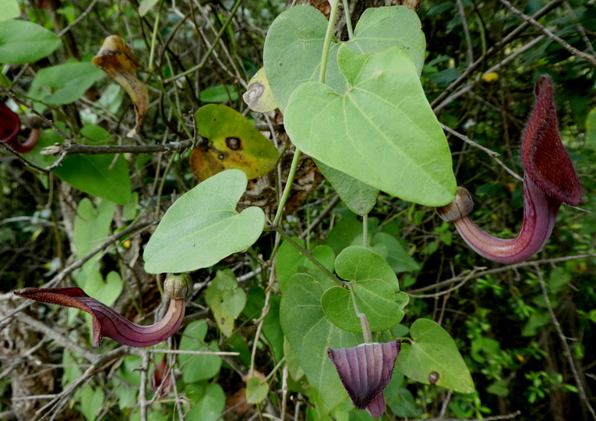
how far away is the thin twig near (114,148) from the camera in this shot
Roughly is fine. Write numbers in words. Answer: one hundred sixty-four millimetres
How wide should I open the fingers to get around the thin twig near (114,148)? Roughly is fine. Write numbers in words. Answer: three millimetres
